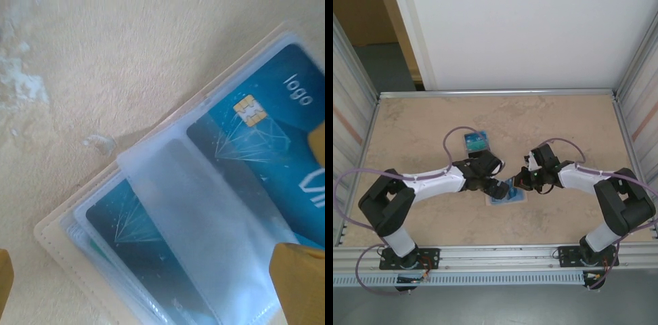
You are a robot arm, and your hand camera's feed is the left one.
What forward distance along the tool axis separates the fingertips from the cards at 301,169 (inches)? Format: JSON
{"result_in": 1.3}

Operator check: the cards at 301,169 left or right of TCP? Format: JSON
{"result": "right"}

